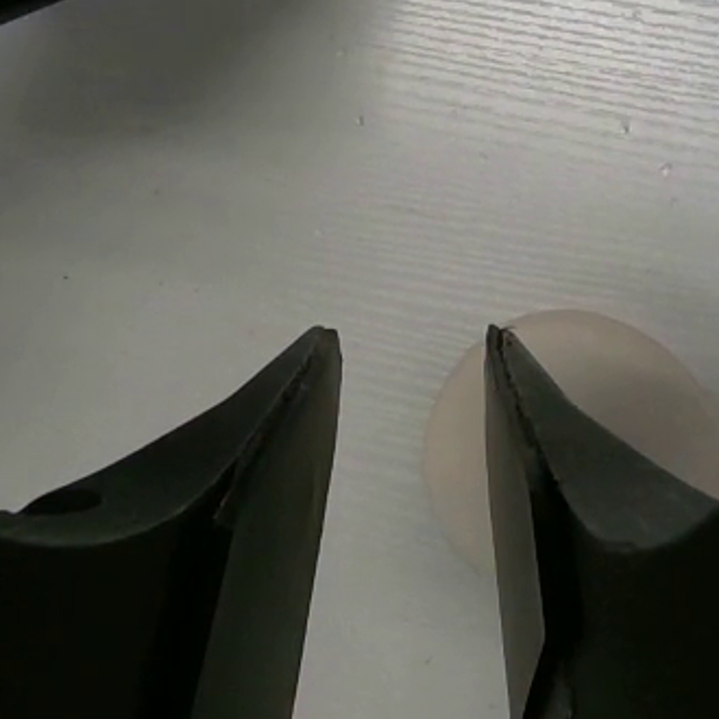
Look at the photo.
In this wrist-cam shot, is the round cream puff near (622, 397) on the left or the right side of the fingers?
Right.
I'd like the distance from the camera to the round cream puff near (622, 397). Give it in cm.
About 24.3 centimeters.
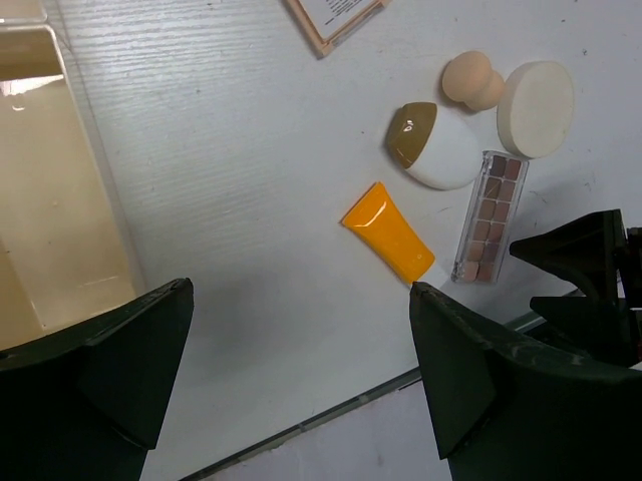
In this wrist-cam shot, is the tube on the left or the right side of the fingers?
Right.
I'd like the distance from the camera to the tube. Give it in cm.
About 33.1 centimeters.
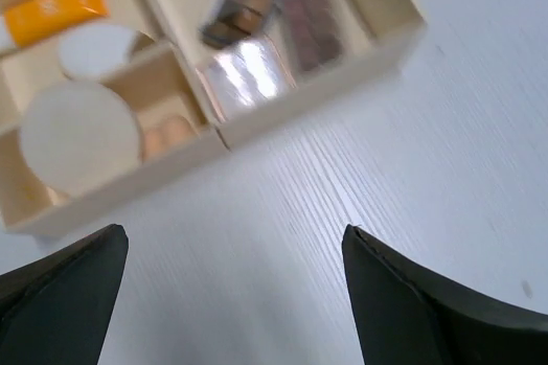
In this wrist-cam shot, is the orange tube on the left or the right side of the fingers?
Left.
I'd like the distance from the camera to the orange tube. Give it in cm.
About 37.3 centimeters.
